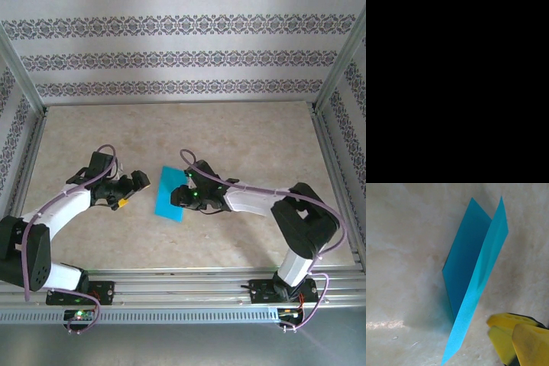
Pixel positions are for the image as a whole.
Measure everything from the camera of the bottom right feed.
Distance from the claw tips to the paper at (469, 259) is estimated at 13.8 cm.
